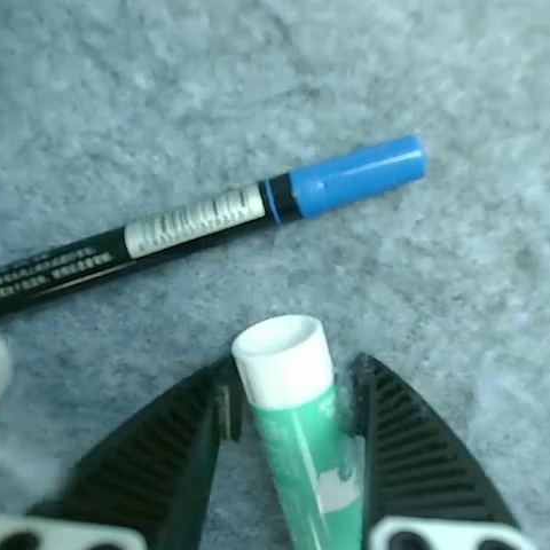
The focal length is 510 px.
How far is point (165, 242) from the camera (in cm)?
10.4
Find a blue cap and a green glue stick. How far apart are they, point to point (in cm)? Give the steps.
Blue cap: at (337, 182), depth ≈ 10.1 cm
Green glue stick: at (281, 354), depth ≈ 10.2 cm
Gap in the image plane ≈ 3.6 cm
Depth gap = 10.2 - 10.1 = 0.1 cm
Total distance = √(gap in the image plane² + depth gap²) = √(3.6² + 0.1²) = 3.6 cm
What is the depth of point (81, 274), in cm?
10.6
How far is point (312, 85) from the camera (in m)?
0.104
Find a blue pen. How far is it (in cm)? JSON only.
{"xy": [308, 191], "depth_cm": 10.1}
